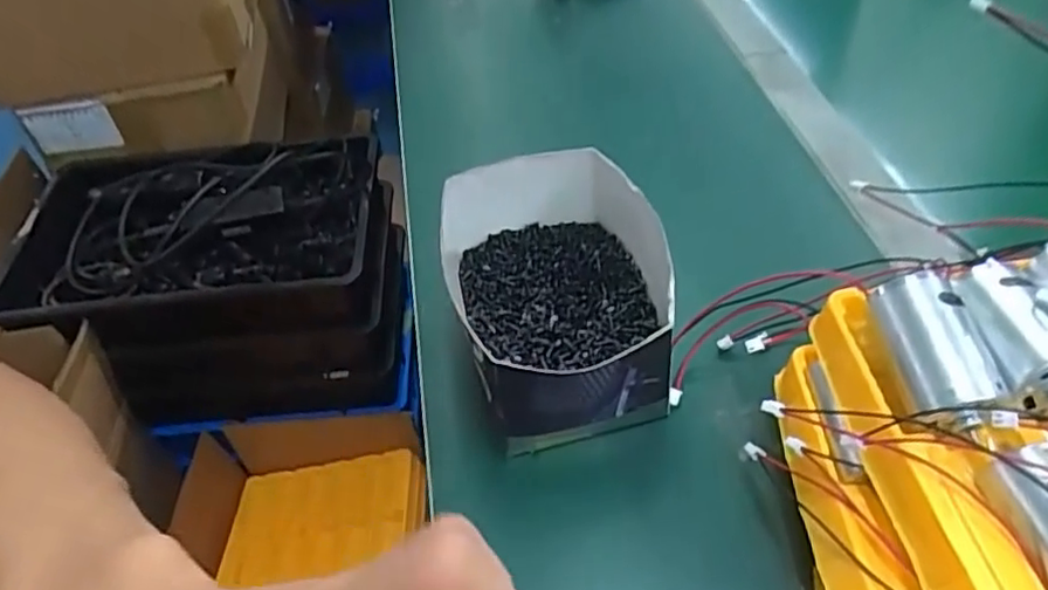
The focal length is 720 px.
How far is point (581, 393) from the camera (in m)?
0.360
